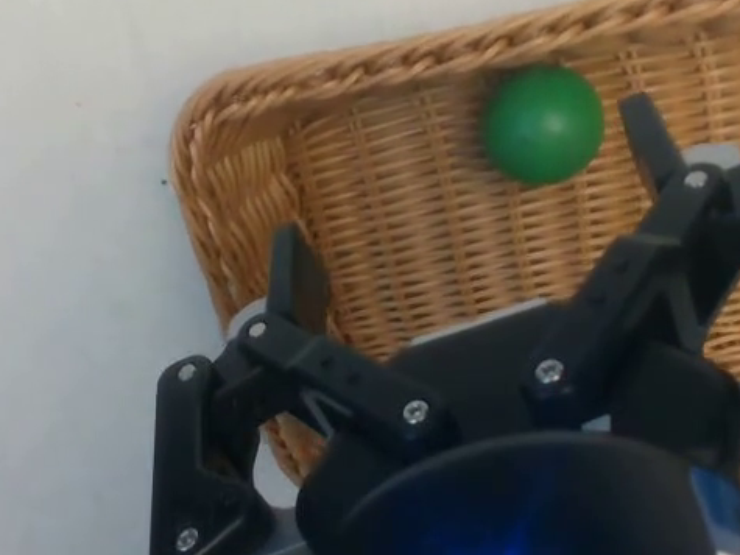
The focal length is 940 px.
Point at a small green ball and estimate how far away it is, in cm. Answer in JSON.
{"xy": [542, 123], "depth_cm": 33.7}
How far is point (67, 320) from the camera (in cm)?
44.7
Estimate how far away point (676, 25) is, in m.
0.311
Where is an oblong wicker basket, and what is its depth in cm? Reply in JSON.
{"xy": [359, 172], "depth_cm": 37.9}
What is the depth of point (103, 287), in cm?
43.6
